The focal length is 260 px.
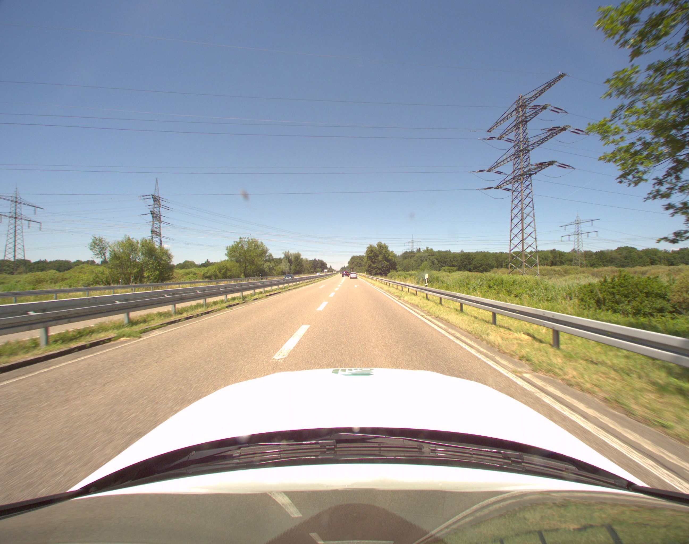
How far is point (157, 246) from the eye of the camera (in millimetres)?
38107

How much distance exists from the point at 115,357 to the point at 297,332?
140 inches

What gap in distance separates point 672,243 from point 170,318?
13.4 metres

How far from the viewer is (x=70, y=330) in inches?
271

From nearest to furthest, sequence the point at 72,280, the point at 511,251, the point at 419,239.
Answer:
the point at 511,251, the point at 72,280, the point at 419,239

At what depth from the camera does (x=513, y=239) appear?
32.5 m

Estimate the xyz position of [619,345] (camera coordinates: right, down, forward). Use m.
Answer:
(3.63, 0.99, 3.46)

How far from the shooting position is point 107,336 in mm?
6150

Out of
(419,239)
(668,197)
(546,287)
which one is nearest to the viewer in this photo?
(668,197)

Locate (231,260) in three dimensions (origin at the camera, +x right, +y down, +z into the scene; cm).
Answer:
(-3241, -271, 7087)

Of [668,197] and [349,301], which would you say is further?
[349,301]

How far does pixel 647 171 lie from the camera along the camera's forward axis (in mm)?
6066

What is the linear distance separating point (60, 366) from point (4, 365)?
0.78m

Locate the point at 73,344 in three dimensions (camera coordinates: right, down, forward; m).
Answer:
(-5.84, 1.55, 5.45)

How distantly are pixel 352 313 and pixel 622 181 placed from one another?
877cm

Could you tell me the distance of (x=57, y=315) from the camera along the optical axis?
5.57 metres

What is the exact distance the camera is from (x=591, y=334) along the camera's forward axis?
3.86 metres

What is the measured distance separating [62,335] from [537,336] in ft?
35.5

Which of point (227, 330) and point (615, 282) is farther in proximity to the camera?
point (615, 282)

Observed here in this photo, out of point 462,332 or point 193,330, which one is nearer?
point 462,332

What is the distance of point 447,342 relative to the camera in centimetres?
541

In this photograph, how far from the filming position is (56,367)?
14.4 ft

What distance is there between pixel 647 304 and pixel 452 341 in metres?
18.5
